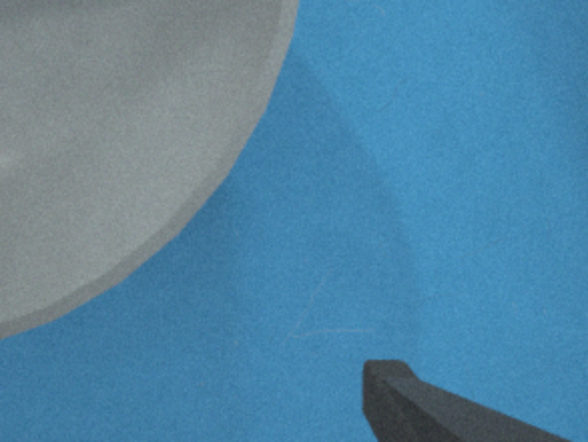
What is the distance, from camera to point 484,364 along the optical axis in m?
0.180

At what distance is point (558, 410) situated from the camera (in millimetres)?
186

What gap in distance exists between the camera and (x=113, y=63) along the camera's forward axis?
0.451 feet

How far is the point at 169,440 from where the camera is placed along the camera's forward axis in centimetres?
16.8

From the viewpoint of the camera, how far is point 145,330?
160 mm

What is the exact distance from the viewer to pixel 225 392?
0.551 ft

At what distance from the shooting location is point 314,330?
169 millimetres

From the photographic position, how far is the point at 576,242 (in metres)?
0.177
